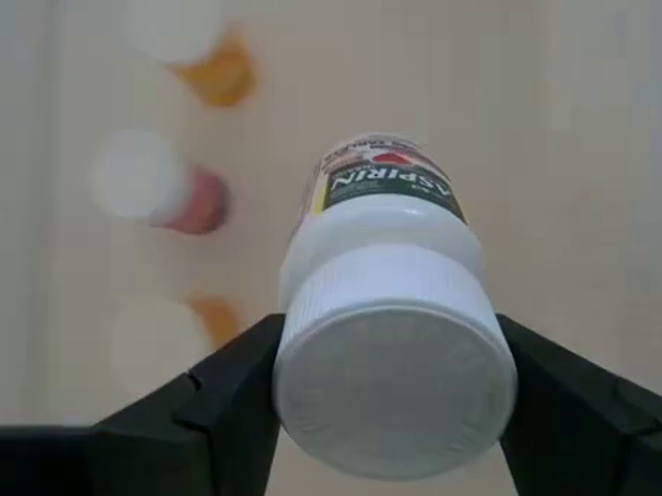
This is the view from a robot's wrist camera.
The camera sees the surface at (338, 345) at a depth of 3 inches.
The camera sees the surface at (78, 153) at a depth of 10 inches.
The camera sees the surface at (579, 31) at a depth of 10 inches.
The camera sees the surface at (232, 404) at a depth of 3 inches.
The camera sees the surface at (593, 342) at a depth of 9 inches.
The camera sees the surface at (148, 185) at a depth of 7 inches.
